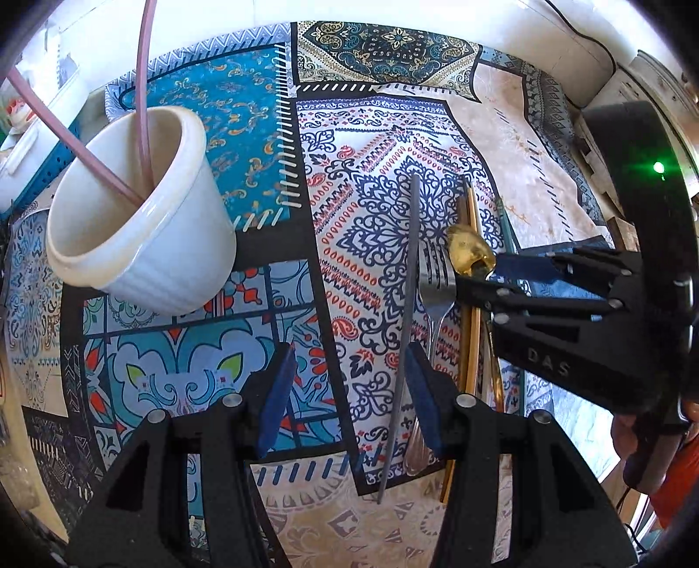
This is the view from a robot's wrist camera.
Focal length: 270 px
Input: Depth ordering question: point x=230, y=308 in front of point x=558, y=337 relative to the camera?
Output: no
Input: Which is farther from the spot the photo was taken from, point x=447, y=214 or point x=460, y=366?
Output: point x=447, y=214
Input: Less than 30 centimeters from the camera: is that where point x=179, y=411 is?
Output: yes
